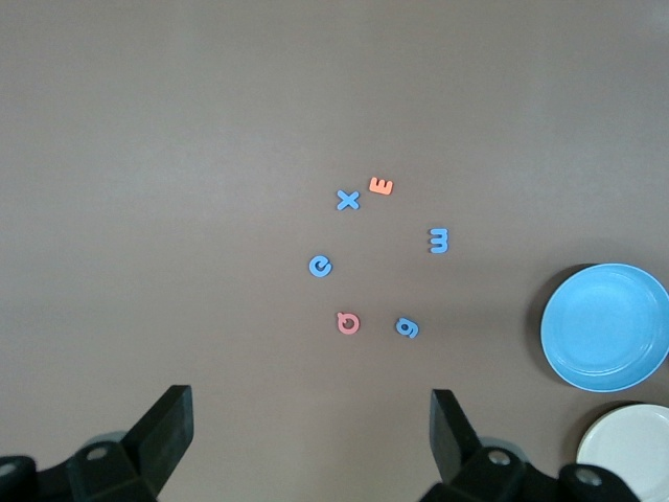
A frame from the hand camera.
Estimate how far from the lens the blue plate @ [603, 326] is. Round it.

Around 62cm

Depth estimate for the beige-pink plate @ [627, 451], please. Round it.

Around 64cm

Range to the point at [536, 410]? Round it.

Around 64cm

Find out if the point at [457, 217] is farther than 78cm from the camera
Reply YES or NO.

NO

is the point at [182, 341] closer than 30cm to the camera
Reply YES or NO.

NO

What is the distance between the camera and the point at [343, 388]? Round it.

Around 64cm

